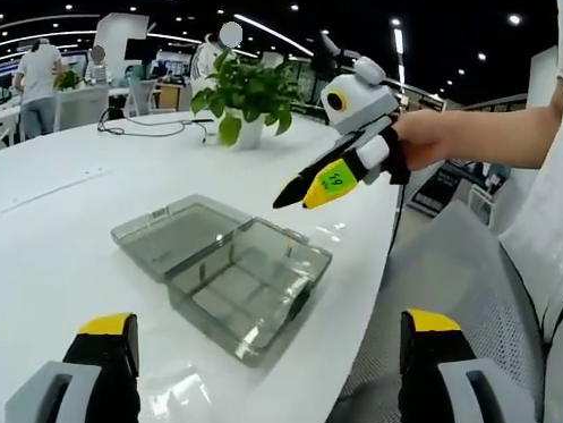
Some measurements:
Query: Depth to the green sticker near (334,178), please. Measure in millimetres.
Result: 210 mm or so.
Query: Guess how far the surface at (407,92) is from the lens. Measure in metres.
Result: It's roughly 4.640 m from the lens.
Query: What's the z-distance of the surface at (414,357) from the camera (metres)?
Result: 0.067 m.
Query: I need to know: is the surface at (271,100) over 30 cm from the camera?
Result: Yep.
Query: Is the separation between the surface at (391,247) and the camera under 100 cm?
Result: Yep.
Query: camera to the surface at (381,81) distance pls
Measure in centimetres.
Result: Somewhere near 22.8 cm.
